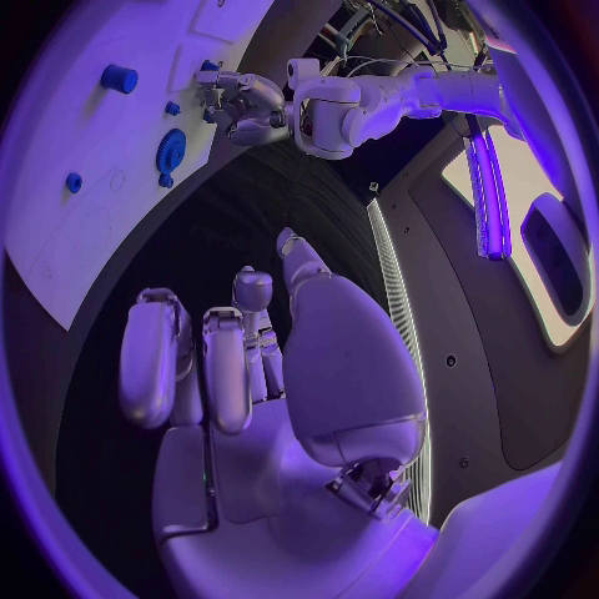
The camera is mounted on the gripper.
Of the spot at (444, 325) and the spot at (414, 300), the more remote from the camera is the spot at (414, 300).
The camera's distance to the spot at (372, 231) comes out to 2.4 meters.
From the viewpoint of this photo, the spot at (370, 197) is 2.7 meters away.
